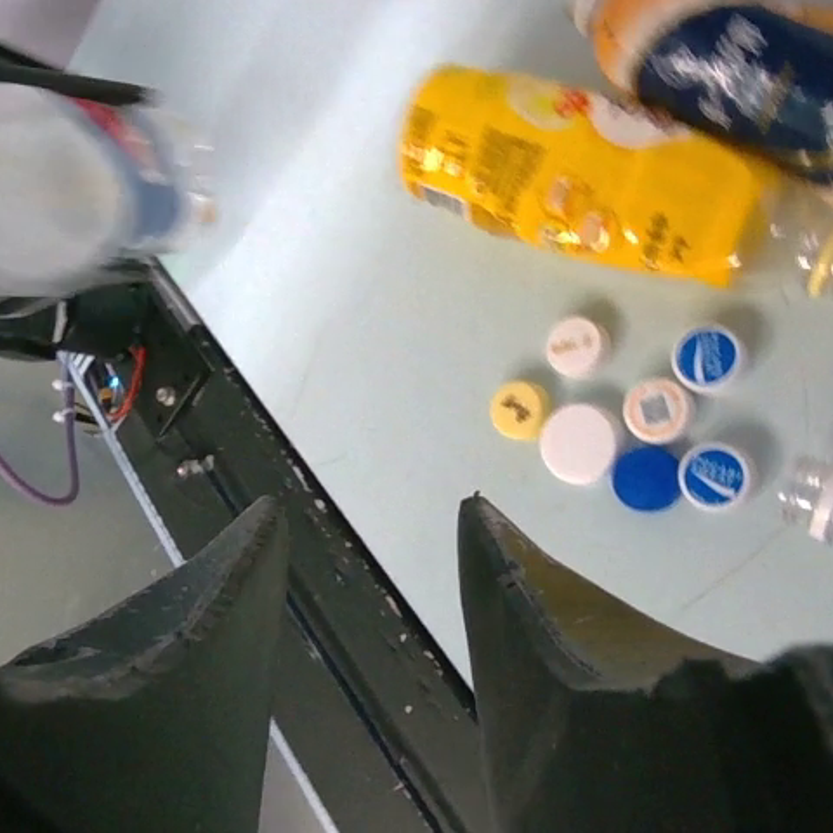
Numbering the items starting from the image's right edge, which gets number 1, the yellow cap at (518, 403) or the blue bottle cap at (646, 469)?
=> the blue bottle cap
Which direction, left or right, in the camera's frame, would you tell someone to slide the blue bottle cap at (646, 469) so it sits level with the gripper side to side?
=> left
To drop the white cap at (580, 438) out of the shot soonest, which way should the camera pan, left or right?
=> left
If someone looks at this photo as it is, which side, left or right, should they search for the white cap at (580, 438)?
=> right
